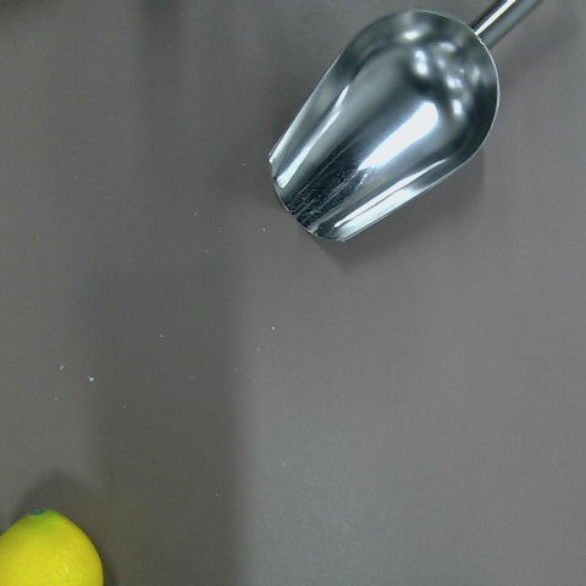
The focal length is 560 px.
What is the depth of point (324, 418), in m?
0.363
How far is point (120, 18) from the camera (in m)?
0.358
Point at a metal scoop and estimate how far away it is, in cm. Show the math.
Pixel: (399, 112)
Endpoints: (344, 50), (471, 155)
Apparent span = sqrt((471 - 344)^2 + (155 - 50)^2) = 165 px
Real span: about 9.6 cm
Distance from the camera = focal length * real span / apparent span = 560 * 9.6 / 165 = 32.6 cm
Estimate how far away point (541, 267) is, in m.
0.369
